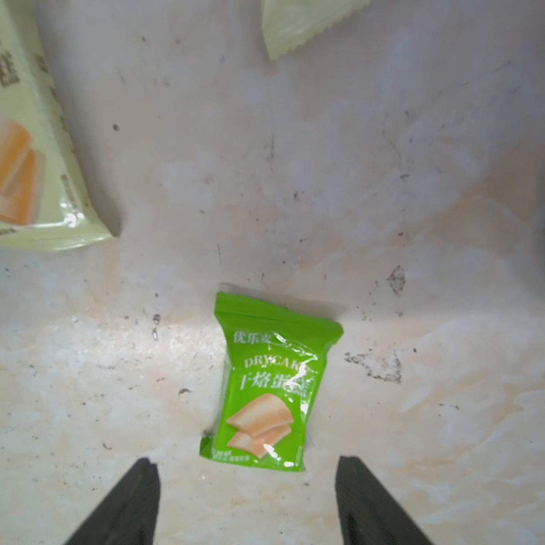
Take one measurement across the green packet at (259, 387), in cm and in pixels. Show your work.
Real span ≈ 7.0 cm
Endpoints: (239, 465), (281, 308)
Span in the image = sqrt((281 - 239)^2 + (465 - 308)^2) = 163 px
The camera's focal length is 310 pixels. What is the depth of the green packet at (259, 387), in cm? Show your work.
Depth = focal length * real span / span in the image = 310 * 7.0 / 163 = 13.3 cm
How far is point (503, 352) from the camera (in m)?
0.14
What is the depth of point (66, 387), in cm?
14.1
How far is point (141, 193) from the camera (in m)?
0.11
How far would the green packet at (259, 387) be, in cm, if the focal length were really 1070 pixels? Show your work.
Depth = focal length * real span / span in the image = 1070 * 7.0 / 163 = 46.0 cm
